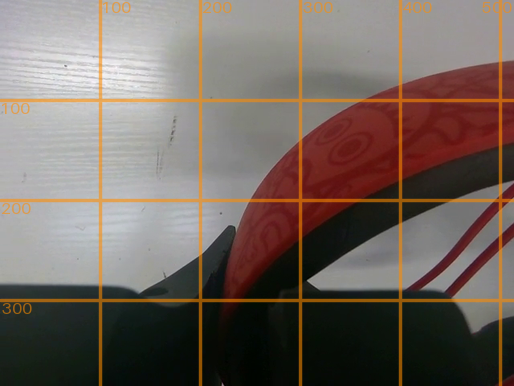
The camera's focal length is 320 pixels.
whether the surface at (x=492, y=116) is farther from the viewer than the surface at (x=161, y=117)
nope

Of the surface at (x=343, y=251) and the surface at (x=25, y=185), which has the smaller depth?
surface at (x=343, y=251)

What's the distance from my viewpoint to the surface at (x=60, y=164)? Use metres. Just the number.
0.229

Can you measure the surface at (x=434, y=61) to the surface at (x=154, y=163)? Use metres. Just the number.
0.247

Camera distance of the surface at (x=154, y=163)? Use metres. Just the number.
0.244

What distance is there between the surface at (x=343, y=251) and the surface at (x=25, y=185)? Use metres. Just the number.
0.247

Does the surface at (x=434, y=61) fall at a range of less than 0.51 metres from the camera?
yep

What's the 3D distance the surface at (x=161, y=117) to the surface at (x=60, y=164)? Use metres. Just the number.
0.081

